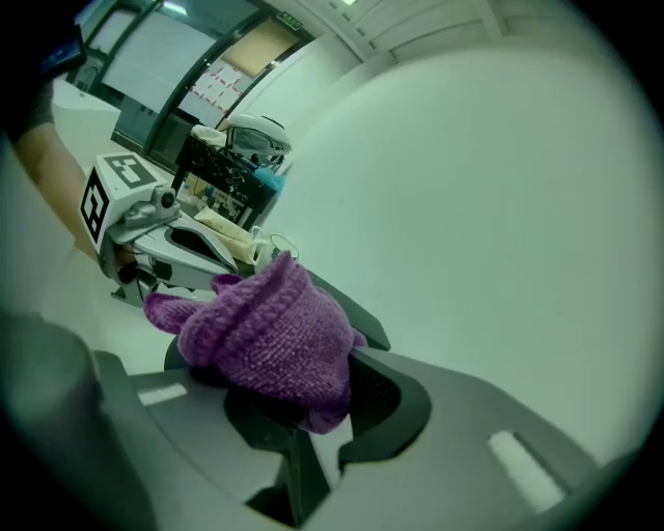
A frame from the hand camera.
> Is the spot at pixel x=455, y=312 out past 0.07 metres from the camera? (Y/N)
Y.
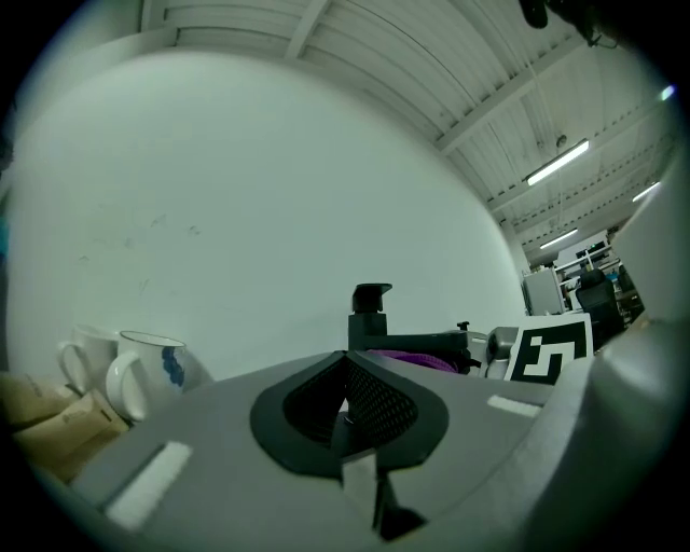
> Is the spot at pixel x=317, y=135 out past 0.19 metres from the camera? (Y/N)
Y.
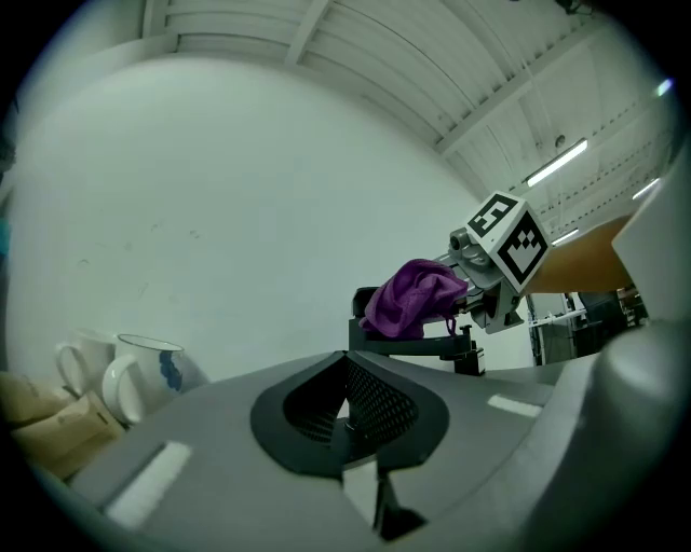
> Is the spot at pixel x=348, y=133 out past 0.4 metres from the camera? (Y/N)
Y.
